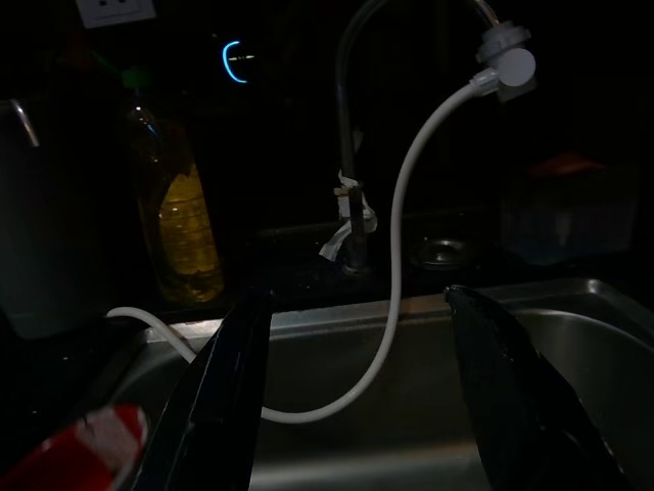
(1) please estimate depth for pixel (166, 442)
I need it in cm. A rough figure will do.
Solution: About 6 centimetres.
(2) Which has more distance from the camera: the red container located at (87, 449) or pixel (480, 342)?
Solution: The red container located at (87, 449).
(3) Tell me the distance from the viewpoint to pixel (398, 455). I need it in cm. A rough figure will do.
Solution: About 49 centimetres.
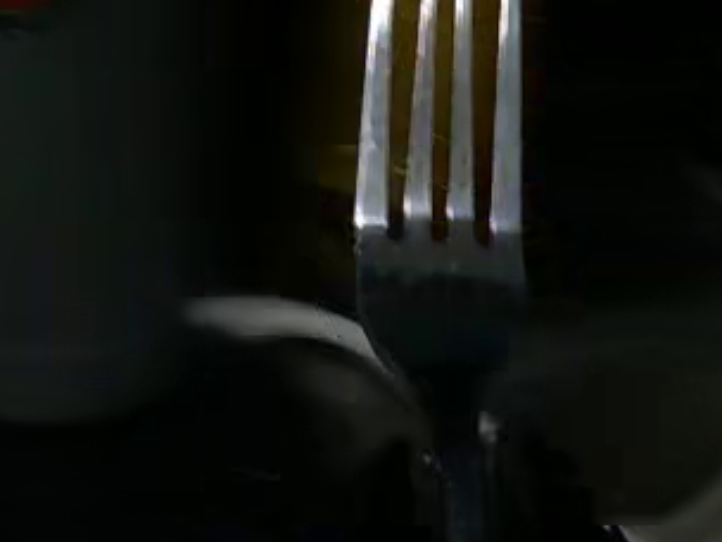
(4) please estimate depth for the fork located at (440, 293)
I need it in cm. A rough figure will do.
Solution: About 12 centimetres.
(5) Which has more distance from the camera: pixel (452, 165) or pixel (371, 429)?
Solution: Pixel (371, 429).
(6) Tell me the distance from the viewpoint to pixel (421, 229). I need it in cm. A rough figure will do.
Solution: About 12 centimetres.
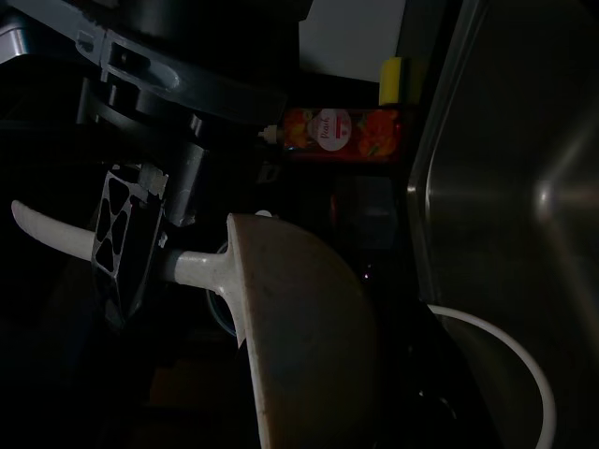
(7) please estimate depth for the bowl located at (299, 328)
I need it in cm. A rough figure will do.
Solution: About 7 centimetres.
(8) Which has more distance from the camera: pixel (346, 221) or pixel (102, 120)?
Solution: Pixel (346, 221).
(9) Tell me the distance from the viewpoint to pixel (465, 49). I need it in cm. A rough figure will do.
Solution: About 46 centimetres.
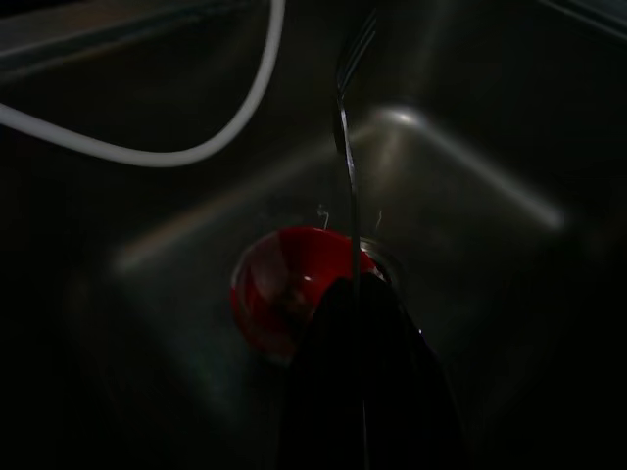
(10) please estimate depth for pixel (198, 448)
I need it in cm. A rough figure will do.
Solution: About 29 centimetres.
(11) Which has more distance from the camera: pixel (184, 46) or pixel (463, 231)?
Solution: Pixel (463, 231).
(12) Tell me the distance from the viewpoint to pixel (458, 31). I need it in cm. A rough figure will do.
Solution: About 43 centimetres.
